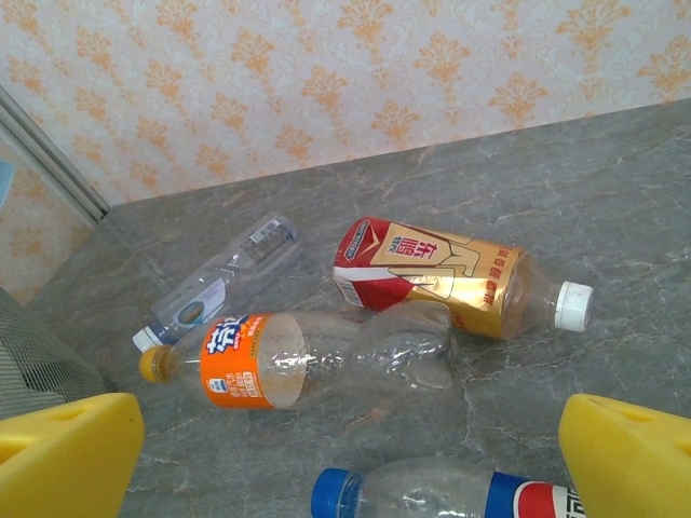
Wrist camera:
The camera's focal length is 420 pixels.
Question: Given that the white cap at 572,315 won't move, must the bottle at 414,488 go left or right to reach it?
Answer: Right.

Question: In this image, which way should the gripper move vertically to get closer to the bottle at 414,488? Answer up or down.
Answer: Down.

Question: With respect to the picture, does the bottle at 414,488 head down or up to reach the white cap at 572,315?
Answer: Up.

